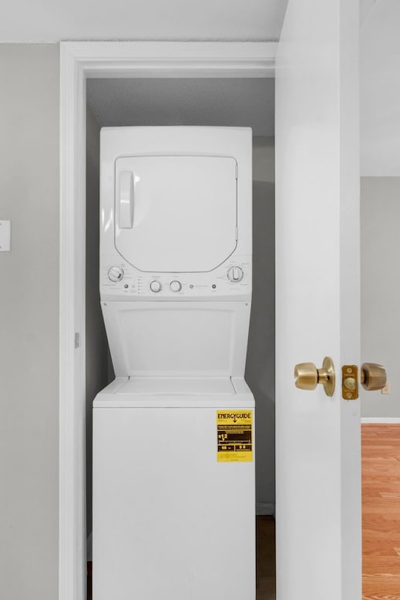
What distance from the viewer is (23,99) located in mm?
1926

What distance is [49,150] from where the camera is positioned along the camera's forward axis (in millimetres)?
1931

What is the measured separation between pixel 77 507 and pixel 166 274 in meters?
0.99

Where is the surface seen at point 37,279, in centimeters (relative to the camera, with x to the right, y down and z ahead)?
(-62, -8, 194)

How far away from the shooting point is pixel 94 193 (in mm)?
2621

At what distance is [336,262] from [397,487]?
2.90 metres

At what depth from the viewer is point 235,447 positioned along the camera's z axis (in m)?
1.91

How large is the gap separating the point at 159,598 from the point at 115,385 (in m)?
0.83

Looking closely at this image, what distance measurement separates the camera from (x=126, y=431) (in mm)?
1920

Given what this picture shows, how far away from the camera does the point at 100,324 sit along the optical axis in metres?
2.77

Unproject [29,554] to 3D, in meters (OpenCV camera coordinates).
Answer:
(-0.64, 0.96, 1.90)

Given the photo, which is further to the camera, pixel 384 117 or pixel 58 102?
pixel 384 117

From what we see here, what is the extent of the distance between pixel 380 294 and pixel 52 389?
3759 mm

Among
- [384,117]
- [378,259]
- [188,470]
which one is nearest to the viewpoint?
[188,470]

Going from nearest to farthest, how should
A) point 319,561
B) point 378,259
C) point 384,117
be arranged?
point 319,561
point 384,117
point 378,259

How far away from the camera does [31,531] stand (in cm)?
191

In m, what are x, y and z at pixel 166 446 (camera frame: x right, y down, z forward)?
(-0.13, 0.56, 1.92)

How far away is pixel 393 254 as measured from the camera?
4.88 m

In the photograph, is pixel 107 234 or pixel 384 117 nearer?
pixel 107 234

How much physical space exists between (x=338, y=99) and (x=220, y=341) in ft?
5.01

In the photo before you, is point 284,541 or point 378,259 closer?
point 284,541

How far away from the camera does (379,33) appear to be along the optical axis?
7.15 ft

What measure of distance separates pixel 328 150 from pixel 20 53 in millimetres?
1483
